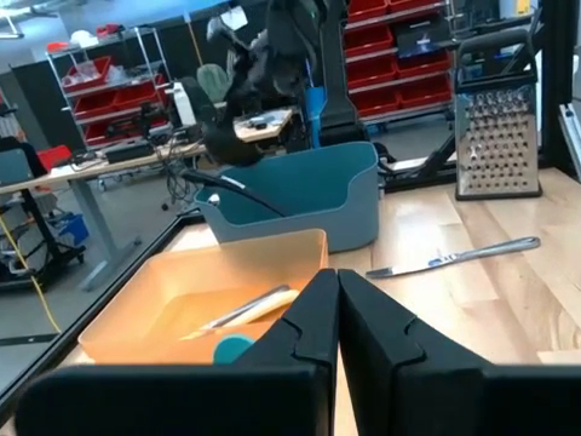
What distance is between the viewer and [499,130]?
61.2cm

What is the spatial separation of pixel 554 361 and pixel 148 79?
5266 mm

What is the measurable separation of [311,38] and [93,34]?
529.0 cm

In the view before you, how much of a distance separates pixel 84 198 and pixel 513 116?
3.120 meters

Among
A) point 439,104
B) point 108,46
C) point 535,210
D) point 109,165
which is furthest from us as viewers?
point 108,46

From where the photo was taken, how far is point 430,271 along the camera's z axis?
19.41 inches

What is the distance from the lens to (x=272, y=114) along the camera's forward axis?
8.823ft

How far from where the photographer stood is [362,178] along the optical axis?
54.6 centimetres

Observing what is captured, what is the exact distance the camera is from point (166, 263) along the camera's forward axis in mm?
568

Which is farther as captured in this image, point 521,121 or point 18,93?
point 18,93

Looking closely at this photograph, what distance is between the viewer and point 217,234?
0.585m

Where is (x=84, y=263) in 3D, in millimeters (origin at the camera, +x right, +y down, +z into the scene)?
(-1738, 383, 3336)

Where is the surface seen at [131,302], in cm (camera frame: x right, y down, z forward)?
(-20.5, 10.8, 50.9)

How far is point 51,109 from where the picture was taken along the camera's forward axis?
510.1cm

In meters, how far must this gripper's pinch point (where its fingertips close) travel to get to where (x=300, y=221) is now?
0.451

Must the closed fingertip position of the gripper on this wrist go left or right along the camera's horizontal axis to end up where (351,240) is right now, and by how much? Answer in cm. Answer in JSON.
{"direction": "right", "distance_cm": 7.8}

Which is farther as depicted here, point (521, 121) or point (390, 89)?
point (390, 89)

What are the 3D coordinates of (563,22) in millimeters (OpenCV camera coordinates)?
(433, -310, 605)

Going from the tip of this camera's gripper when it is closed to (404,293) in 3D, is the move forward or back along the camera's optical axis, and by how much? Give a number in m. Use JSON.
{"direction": "forward", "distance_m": 0.354}

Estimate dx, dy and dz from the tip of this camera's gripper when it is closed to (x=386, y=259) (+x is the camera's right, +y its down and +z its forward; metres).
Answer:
(0.122, 0.038, 0.437)

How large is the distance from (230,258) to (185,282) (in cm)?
8.2

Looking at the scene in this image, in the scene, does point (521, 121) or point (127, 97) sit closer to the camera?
point (521, 121)

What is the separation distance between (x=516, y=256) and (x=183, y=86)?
291.7 centimetres

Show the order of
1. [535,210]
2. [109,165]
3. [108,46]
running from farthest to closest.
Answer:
1. [108,46]
2. [109,165]
3. [535,210]

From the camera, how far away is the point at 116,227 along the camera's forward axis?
3802 mm

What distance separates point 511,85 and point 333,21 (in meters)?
0.325

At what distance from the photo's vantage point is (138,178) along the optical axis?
17.775 ft
